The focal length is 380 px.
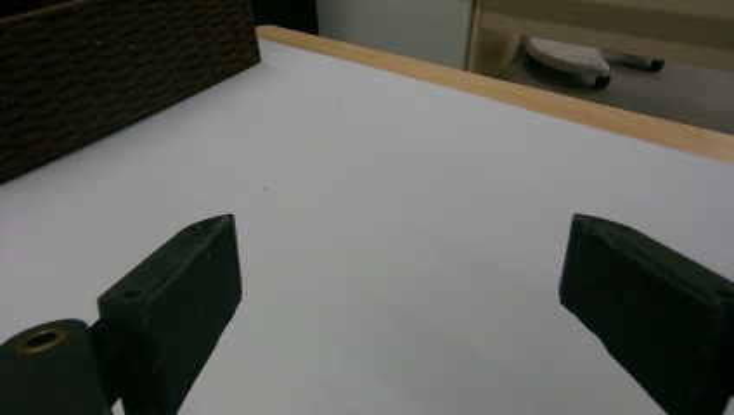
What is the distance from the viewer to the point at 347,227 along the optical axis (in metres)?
0.291

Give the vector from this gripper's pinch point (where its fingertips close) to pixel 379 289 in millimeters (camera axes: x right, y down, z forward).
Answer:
(0, 48, 136)

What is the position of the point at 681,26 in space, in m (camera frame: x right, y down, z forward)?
(0.884, -0.507, 1.051)

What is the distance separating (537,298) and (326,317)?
0.134 metres

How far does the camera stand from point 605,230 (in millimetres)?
86

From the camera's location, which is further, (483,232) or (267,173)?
(267,173)

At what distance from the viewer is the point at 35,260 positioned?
11.07 inches

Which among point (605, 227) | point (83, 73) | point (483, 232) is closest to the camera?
point (605, 227)

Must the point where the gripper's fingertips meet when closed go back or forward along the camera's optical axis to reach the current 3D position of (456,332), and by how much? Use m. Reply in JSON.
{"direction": "forward", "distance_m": 0.112}

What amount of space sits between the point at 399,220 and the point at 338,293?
3.09 inches

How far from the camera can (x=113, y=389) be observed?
0.063 metres

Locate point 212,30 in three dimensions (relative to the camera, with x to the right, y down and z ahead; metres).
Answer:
(-0.187, -0.215, 0.455)

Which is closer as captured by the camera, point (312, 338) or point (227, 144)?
point (312, 338)

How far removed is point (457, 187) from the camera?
0.319 metres

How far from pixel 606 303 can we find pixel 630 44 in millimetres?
1397

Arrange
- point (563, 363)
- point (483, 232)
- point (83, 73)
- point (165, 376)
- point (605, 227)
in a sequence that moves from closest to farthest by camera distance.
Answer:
point (165, 376)
point (605, 227)
point (563, 363)
point (483, 232)
point (83, 73)

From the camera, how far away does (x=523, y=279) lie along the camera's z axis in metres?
0.249

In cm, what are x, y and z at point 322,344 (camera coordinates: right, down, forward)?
(-2.6, 8.2, 22.3)

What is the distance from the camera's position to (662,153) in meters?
0.340

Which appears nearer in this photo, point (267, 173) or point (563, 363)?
point (563, 363)

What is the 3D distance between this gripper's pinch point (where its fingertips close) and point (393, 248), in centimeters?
16.3

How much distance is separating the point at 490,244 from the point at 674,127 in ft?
0.972

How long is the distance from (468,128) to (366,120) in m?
0.107

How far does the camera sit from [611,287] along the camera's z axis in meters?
0.083

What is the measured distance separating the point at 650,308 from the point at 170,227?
311mm

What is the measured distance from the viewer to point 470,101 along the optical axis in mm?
425

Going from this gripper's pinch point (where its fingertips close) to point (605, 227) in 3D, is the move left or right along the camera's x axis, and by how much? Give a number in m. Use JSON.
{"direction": "right", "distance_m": 0.047}
